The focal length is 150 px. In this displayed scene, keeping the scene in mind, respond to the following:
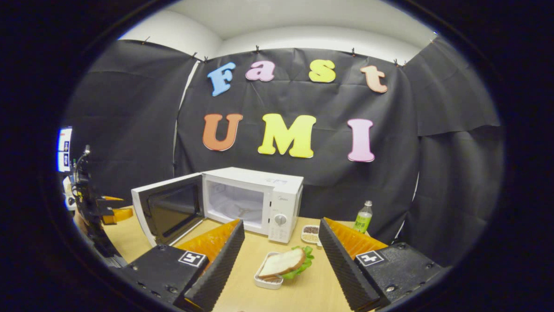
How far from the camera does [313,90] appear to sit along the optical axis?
89.7 cm

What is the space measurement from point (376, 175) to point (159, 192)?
1095mm

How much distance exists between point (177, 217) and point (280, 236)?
0.425 metres

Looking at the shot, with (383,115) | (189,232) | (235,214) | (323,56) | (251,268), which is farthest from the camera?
(323,56)

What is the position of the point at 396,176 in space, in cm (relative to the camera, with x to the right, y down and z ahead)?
(76.3, 13.7, 71.4)

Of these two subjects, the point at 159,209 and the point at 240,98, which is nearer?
the point at 159,209

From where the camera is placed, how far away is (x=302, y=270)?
23.6cm

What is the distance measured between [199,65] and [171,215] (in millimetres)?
1427

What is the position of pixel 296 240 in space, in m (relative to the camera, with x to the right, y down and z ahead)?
(0.083, 0.395, 0.524)

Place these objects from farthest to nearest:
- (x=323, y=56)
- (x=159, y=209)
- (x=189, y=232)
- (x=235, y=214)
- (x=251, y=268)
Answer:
(x=323, y=56) → (x=235, y=214) → (x=189, y=232) → (x=159, y=209) → (x=251, y=268)

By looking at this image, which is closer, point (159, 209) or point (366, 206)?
point (159, 209)

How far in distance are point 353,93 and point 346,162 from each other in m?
0.523

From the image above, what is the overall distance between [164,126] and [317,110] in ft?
3.735

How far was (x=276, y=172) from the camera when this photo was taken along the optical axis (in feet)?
3.080

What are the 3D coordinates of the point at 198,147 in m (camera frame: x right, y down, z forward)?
(-0.589, -0.081, 1.006)

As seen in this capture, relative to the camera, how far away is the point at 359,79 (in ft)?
2.628

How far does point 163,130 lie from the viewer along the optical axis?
2.962 feet

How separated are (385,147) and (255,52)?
1283mm

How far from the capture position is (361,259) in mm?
57

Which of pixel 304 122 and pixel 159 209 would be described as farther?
pixel 304 122

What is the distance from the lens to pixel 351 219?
79.5cm

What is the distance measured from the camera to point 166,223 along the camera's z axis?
389mm

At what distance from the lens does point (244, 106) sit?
99.6cm
